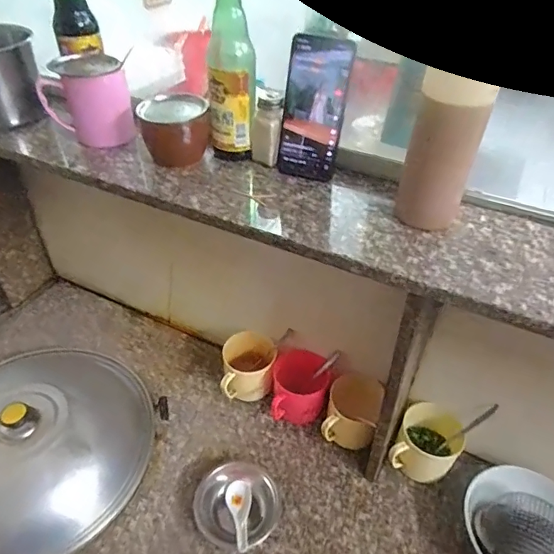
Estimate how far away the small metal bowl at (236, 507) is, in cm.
69.2
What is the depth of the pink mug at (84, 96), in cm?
64.1
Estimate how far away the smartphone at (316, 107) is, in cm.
56.3
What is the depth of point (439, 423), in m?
0.713
